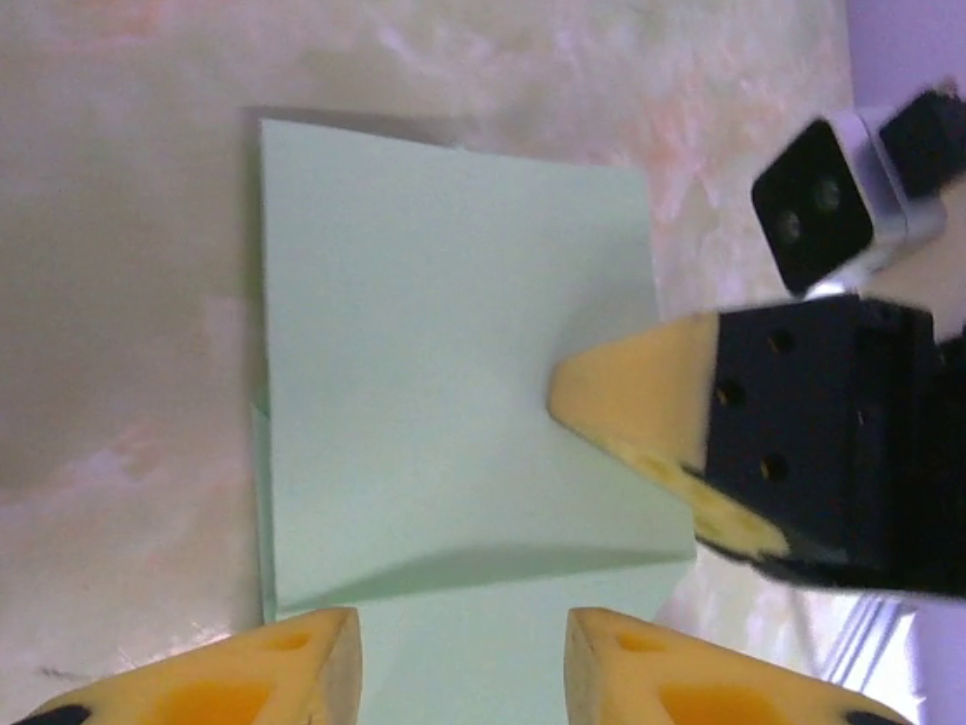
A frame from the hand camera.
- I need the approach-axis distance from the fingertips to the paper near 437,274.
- 0.088 m
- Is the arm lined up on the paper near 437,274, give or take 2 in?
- yep
